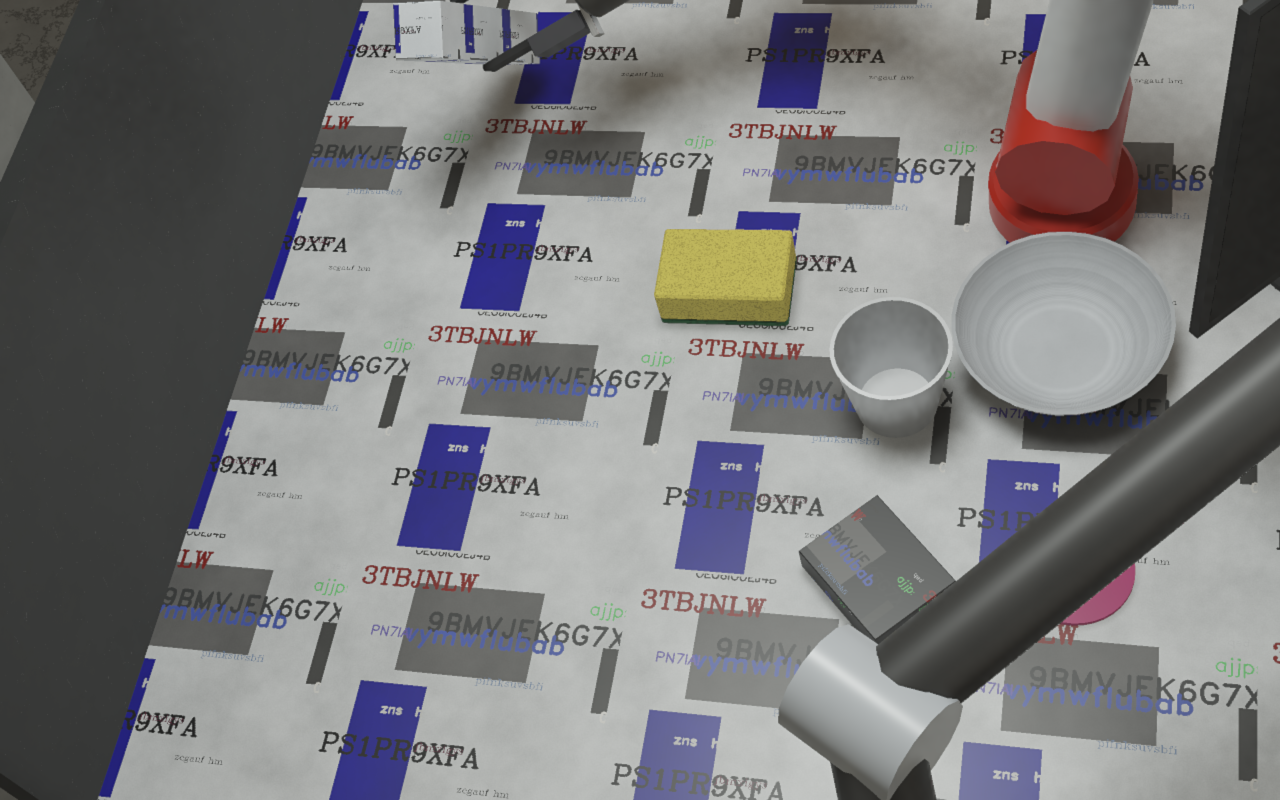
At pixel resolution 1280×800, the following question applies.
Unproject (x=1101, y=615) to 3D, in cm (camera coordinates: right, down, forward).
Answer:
(32.1, 15.0, 122.5)

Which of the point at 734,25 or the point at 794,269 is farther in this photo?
the point at 734,25

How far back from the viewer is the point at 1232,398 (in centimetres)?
93.1

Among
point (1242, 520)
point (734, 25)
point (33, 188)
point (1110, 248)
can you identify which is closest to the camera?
point (33, 188)

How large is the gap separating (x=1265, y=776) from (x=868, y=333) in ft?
1.368

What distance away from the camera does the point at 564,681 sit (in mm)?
1276

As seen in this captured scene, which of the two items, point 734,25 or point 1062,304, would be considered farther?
point 734,25

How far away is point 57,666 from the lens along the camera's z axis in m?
1.232

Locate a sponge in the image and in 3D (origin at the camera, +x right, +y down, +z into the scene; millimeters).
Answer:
(726,277), at (68, -97, 1387)

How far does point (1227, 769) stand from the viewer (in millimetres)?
1159

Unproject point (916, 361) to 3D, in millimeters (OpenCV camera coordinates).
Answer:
(211, -29, 1343)

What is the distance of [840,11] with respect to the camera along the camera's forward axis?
1.563 metres

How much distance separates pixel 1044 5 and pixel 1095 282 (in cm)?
30.5

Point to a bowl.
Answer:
(1063, 323)

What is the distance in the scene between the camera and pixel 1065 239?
1.349m

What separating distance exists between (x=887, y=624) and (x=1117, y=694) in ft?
0.529

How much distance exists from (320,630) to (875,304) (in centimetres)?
48.4

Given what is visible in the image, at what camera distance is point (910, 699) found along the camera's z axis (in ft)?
3.060

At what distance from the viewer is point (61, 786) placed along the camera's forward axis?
124.6 centimetres
